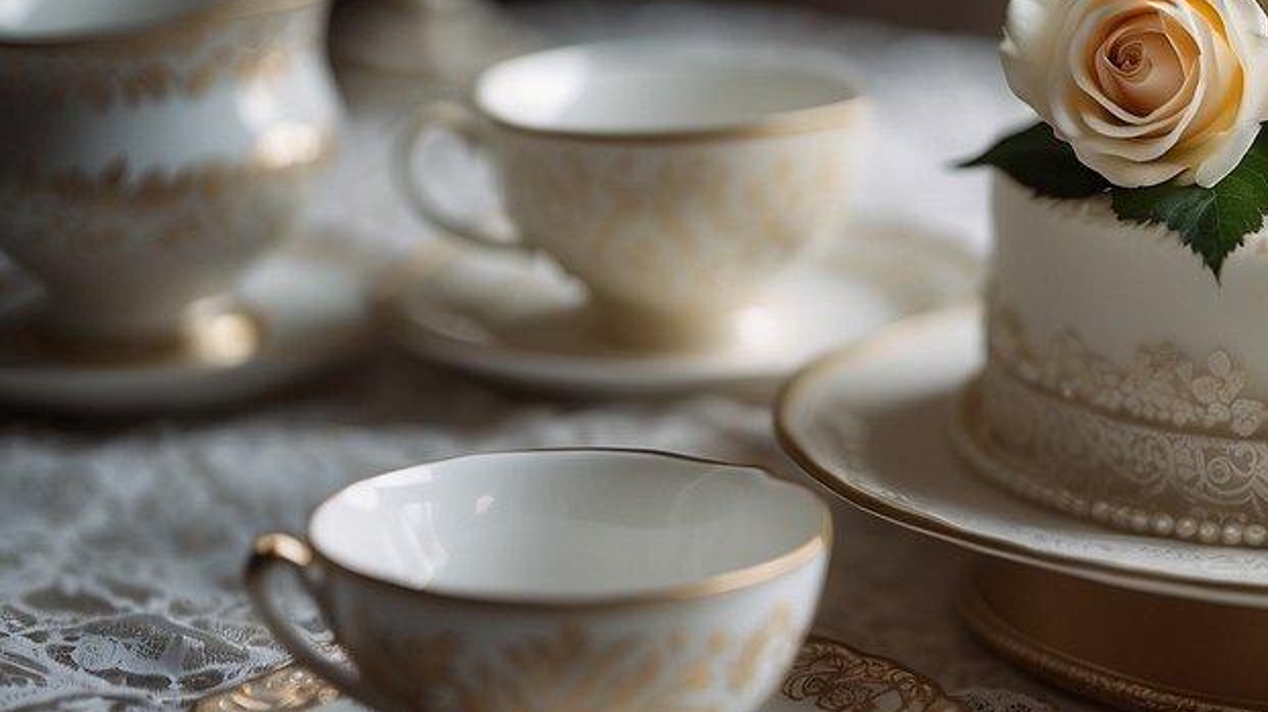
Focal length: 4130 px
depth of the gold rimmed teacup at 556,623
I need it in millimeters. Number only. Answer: 740
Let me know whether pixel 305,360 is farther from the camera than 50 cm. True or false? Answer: True.
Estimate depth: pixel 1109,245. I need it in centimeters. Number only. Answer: 87.0
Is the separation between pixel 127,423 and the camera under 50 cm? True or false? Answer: False.
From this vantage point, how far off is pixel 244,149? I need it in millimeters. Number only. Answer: 1014
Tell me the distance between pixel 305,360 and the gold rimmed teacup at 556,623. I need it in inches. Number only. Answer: 12.7
